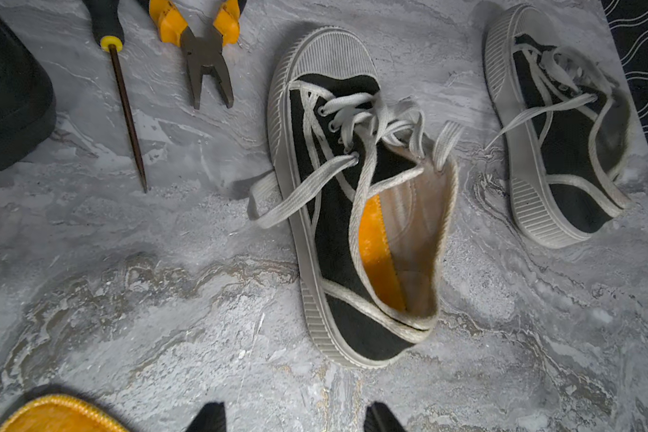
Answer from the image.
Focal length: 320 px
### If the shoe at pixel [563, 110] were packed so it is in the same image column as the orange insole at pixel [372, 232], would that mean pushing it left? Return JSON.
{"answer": "yes"}

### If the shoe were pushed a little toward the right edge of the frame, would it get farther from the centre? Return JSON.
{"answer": "yes"}

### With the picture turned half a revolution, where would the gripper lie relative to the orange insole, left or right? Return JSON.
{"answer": "right"}

